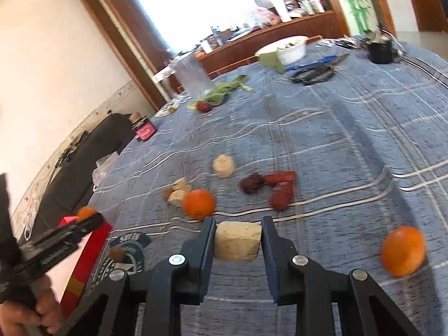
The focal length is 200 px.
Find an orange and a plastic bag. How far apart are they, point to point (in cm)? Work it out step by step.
Orange: at (198, 205), depth: about 19.7 cm
Plastic bag: at (104, 164), depth: about 84.7 cm
Difference across the image: about 62.8 cm
Depth difference = 84.7 - 19.7 = 65.0 cm
Distance = sqrt(difference across the image^2 + depth difference^2) = sqrt(62.8^2 + 65.0^2) = 90.4 cm
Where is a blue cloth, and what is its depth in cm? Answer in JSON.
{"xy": [388, 147], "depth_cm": 15.8}
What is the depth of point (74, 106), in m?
1.10
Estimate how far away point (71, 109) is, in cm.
108.3
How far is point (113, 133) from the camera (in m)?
1.21
